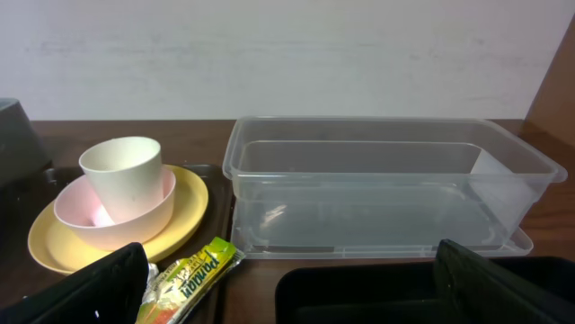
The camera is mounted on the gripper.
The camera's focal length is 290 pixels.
Turning the photo 90 degrees so its right edge becomes the bottom, would the white cup be above or below the gripper?
above
In a horizontally flipped, selfie-style version of this photo, is the white cup on the right or left?
right
